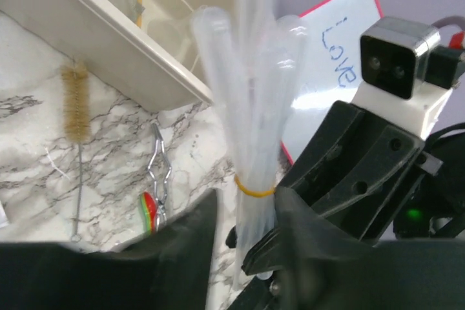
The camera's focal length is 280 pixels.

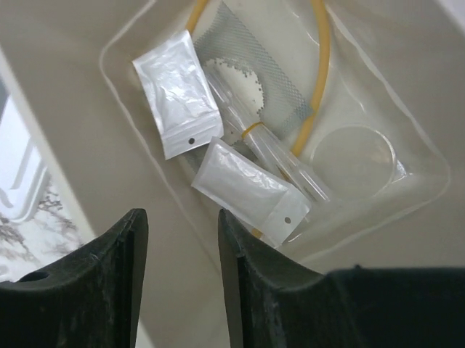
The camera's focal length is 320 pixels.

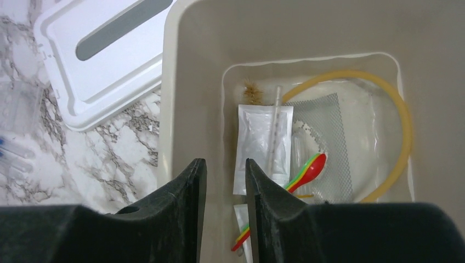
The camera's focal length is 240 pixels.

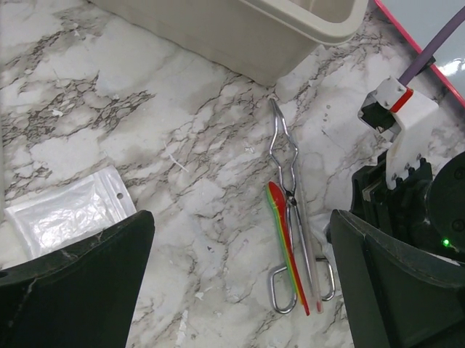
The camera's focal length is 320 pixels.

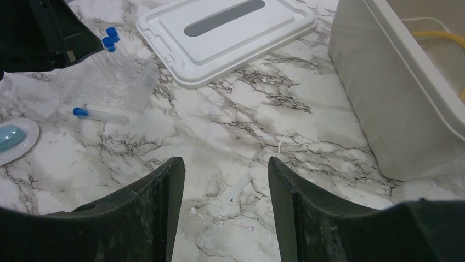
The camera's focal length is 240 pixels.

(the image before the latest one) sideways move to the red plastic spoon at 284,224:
3.5 cm to the right
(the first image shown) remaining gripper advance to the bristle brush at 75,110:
16.7 cm
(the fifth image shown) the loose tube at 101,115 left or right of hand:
left
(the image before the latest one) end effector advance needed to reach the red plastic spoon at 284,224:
10.0 cm
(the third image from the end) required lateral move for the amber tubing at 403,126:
right
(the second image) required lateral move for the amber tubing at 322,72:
right
